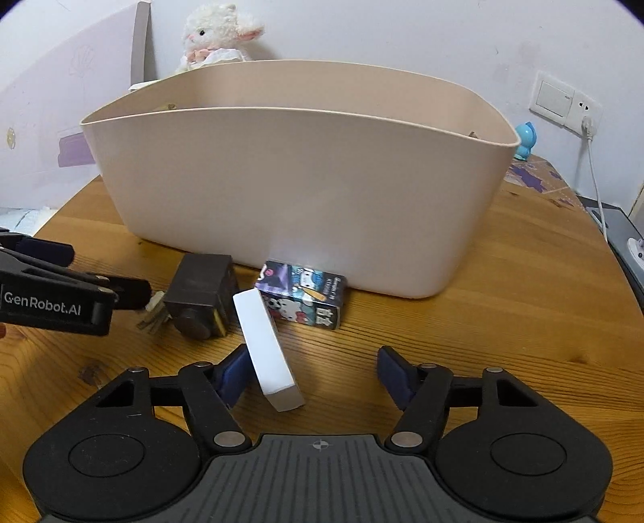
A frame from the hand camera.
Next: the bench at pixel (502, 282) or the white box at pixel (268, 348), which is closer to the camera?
the white box
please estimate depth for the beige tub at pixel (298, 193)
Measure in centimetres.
around 14.2 centimetres
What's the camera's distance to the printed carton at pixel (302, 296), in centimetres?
around 17.1 centimetres
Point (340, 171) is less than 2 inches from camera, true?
no
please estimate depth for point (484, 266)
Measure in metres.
around 0.229 metres
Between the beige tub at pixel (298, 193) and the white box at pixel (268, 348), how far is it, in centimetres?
around 7.6 centimetres
